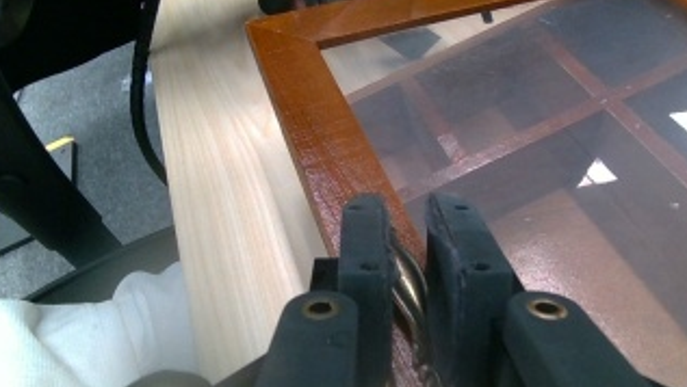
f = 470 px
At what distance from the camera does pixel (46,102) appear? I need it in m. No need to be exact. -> The depth is 1.73 m.
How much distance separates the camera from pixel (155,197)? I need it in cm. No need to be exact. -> It's about 132 cm away.
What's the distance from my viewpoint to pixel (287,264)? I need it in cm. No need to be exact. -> I'd say 25 cm.
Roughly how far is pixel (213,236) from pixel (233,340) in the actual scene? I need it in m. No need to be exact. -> Best guess: 0.07 m.
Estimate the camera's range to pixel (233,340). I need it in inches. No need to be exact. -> 9 in or so.
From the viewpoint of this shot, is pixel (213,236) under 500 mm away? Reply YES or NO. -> YES
